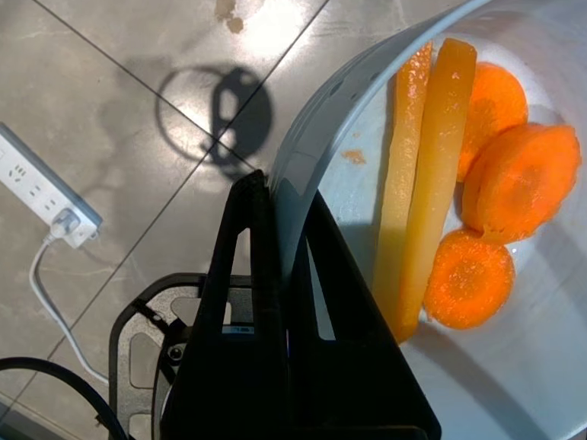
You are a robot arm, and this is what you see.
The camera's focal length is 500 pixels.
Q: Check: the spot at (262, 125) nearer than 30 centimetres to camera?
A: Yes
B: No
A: B
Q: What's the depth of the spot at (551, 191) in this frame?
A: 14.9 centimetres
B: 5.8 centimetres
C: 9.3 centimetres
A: A
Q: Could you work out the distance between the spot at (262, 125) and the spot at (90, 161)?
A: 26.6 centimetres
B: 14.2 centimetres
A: A
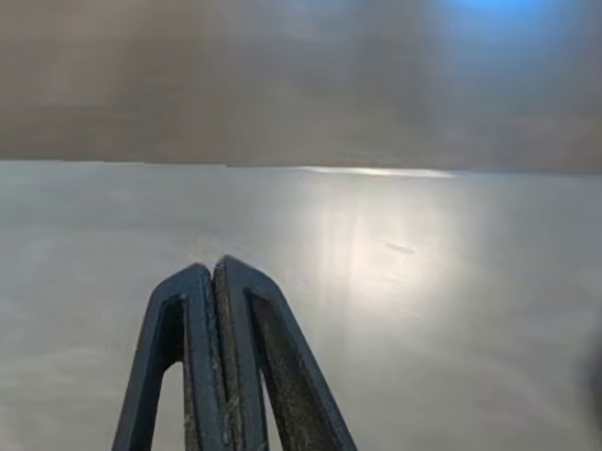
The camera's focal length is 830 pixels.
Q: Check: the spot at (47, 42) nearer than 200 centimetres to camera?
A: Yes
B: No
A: A
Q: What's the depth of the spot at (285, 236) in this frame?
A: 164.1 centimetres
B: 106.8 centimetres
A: B
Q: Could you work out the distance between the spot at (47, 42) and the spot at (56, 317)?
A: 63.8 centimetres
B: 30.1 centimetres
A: A
